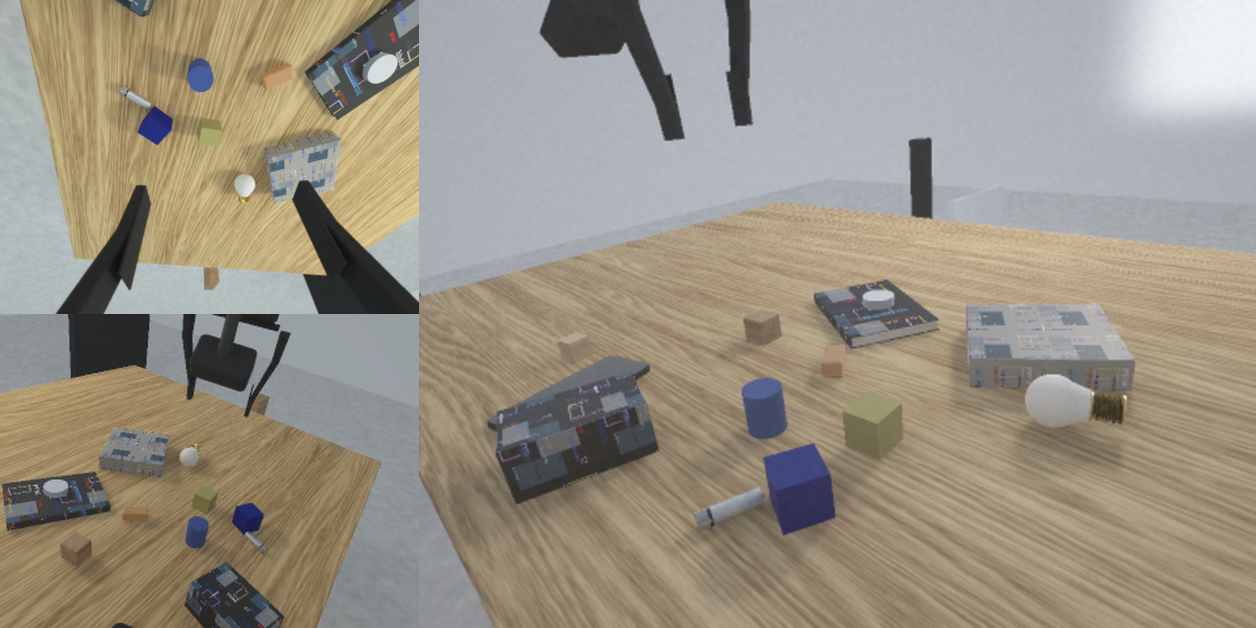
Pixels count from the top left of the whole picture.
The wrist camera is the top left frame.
Q: quick check: the cylinder at (200, 75) or the battery at (135, 97) closer to cam?
A: The cylinder.
Q: For this image, determine the depth of the cap at (380, 68). Roughly is fine.
A: 31 cm.
Q: what depth is the cube at (210, 132) at
Roughly is fine.
A: 35 cm.
Q: Is the book at (359, 48) in front of the spot at pixel (371, 200), as seen from the camera?
A: Yep.
Q: Is the separation between the bulb at (244, 187) and the camera under 20 cm?
A: Nope.
Q: How far off is the bulb at (244, 187) from the book at (359, 48)? Roughly is fine.
A: 30 cm.
Q: Which sits in front relative to the camera, the spot at pixel (333, 198) or the spot at pixel (129, 127)?
A: The spot at pixel (129, 127).
Q: distance camera the block at (156, 125)
Roughly is fine.
A: 33 cm.
